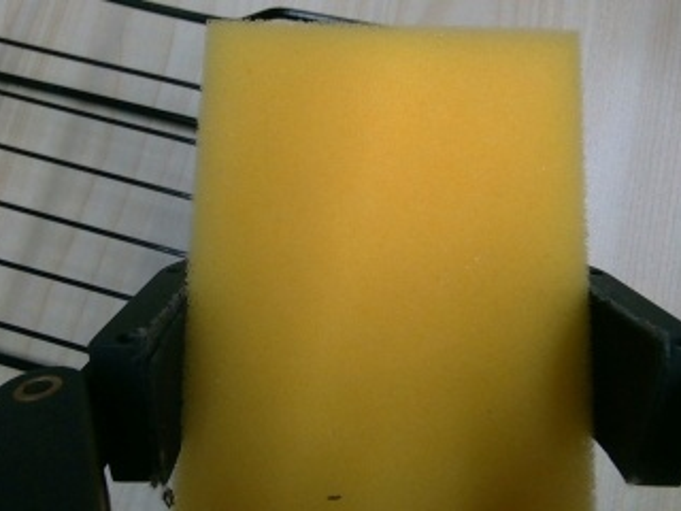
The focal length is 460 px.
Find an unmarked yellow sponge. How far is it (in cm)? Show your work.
Pixel: (388, 392)
Edges: (190, 267), (584, 267)
Apparent size = 584 − 190 = 394 px
Actual size ≈ 6.6 cm
Depth = focal length × actual size / apparent size = 460 × 6.6 / 394 = 7.7 cm
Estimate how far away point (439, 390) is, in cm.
7.3
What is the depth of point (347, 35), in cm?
7.4
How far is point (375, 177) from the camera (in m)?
0.073
